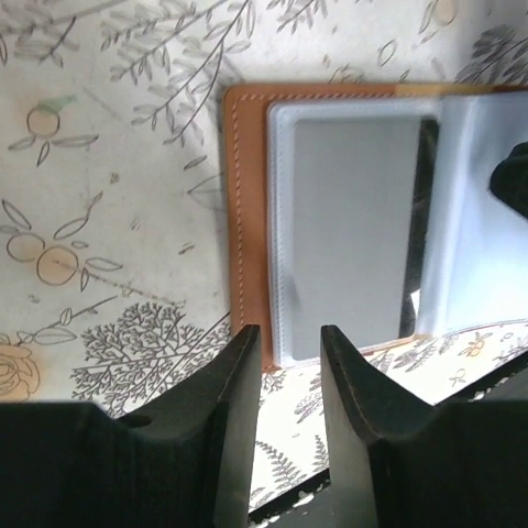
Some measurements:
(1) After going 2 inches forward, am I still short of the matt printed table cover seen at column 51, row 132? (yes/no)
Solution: No
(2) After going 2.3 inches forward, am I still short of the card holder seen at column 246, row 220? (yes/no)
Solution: No
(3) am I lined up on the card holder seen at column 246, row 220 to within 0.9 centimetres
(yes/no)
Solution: No
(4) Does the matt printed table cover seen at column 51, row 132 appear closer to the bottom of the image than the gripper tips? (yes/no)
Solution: No
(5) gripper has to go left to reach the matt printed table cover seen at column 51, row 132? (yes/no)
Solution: Yes
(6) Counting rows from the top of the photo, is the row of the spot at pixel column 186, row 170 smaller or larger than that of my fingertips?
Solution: Smaller
